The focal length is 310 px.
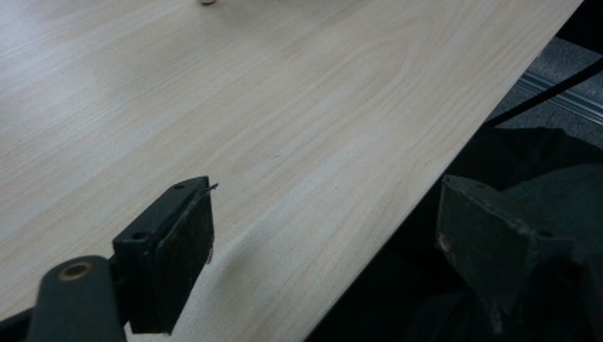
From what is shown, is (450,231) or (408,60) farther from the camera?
(408,60)

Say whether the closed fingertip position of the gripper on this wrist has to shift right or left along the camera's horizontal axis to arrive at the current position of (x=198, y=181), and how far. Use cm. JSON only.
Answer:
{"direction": "left", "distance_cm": 4.0}

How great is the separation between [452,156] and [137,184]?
14.1cm

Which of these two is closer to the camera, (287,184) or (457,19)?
(287,184)

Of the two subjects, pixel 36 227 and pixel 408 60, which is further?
pixel 408 60

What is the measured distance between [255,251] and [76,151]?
0.325 ft

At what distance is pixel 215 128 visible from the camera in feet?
0.490

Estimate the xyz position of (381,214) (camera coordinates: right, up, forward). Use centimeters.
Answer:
(3.3, -1.8, 12.6)

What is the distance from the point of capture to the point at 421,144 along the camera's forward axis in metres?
0.144

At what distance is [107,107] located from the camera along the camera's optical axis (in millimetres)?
157

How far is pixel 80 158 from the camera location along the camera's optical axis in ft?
0.460

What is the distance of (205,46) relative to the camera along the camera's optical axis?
0.596ft

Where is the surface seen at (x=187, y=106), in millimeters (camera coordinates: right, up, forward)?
(-58, 33, 157)

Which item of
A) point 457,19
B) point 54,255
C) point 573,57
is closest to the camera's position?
point 54,255

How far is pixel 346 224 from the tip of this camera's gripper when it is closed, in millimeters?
19

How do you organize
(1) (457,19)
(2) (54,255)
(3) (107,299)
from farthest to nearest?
(1) (457,19) → (2) (54,255) → (3) (107,299)

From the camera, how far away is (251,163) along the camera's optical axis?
13.9 cm

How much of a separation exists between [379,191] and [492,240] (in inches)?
2.36

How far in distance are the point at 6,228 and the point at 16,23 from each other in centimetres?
14.9

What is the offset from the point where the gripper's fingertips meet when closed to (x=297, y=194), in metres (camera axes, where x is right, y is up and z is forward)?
(-0.011, -0.002, 0.017)

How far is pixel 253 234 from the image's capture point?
4.78 inches

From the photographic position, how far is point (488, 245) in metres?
0.075

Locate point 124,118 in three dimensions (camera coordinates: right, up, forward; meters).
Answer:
(-0.088, 0.026, 0.153)

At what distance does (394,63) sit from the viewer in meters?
0.173

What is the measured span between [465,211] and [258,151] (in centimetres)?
8.9

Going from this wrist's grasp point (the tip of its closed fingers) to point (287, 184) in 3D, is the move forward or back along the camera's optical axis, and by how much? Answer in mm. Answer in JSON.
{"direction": "forward", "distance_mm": 20}

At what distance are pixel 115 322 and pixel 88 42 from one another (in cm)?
19.9
